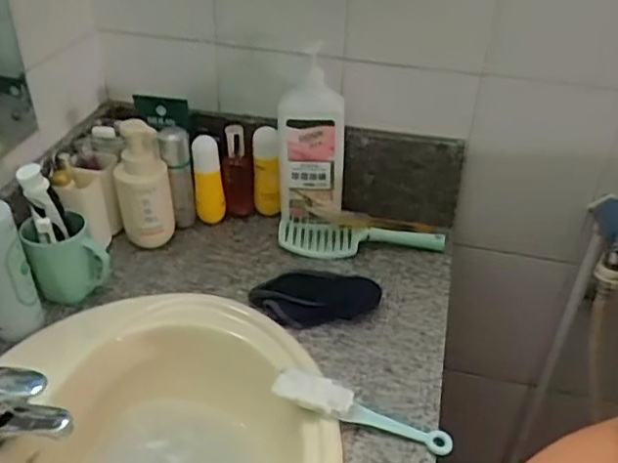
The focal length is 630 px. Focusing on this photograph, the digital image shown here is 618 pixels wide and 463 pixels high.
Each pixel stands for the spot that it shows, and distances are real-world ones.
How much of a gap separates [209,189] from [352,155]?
226 mm

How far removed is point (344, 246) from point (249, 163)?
190 mm

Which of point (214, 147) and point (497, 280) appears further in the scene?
point (497, 280)

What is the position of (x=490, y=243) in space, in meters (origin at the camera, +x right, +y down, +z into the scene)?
(0.298, 0.020, 1.039)

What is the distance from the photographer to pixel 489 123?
1.055 m

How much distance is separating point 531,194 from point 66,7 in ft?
2.534

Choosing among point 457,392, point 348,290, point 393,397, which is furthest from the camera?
point 457,392

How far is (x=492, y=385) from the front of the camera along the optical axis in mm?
1241

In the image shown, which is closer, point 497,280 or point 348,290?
point 348,290

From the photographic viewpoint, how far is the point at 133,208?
90.9 cm

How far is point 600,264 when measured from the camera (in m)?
0.870

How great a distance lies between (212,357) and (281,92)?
14.96 inches

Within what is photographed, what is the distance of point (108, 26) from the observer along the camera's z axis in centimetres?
96.2

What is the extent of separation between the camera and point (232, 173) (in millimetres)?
964

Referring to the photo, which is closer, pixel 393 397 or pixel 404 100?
pixel 393 397

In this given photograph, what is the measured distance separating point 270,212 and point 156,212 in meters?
0.185

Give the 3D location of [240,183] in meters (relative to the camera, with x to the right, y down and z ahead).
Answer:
(-0.107, -0.075, 0.976)

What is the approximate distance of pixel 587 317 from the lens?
1068 mm

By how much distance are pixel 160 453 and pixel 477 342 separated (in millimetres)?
789

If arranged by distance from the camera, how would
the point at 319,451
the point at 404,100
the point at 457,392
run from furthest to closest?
the point at 457,392 > the point at 404,100 > the point at 319,451

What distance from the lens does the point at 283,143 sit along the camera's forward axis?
903 millimetres

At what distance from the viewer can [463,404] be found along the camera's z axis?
4.243 feet

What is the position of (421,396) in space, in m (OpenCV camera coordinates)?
(0.134, 0.196, 0.750)
